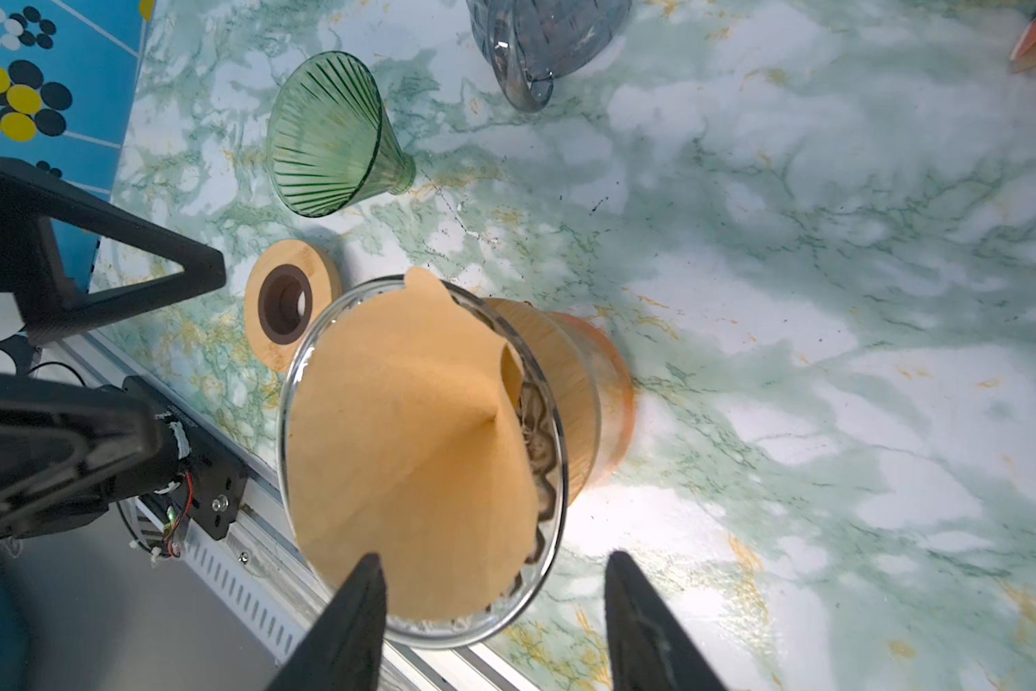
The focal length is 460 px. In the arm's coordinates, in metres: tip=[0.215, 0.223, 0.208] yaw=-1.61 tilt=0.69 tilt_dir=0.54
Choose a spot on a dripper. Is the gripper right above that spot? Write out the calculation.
Dripper: pixel (546, 506)
Going straight down, the gripper lands at: (549, 514)
Gap right in the picture: about -0.001 m
Gap up in the picture: about 0.002 m
Picture right, in the arm's axes = (cos(yaw), sin(yaw)) = (cos(-1.61), sin(-1.61)) = (-0.039, -0.999)
Picture up, in the arm's axes = (-sin(yaw), cos(yaw)) = (0.999, -0.039)
Move = gap right * picture right + gap up * picture up = -0.001 * (-0.039, -0.999) + 0.002 * (0.999, -0.039) = (0.002, 0.001) m
Target = tip + move = (0.215, 0.223) + (0.002, 0.001) = (0.217, 0.224) m
Length of the move = sqrt(0.002^2 + 0.001^2) = 0.002 m
Lined up (within 0.02 m)? 0.002 < 0.02, so yes
